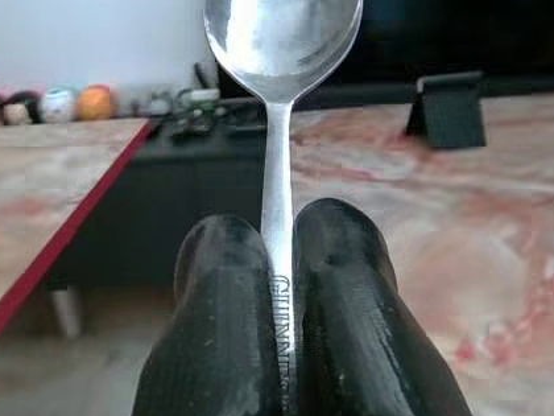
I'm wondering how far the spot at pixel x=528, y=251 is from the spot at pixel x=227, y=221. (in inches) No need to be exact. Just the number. 14
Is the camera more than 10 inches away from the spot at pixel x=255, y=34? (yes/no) no
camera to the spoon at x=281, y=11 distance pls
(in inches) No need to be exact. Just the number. 5
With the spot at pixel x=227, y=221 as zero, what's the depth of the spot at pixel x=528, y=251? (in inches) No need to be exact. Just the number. 12
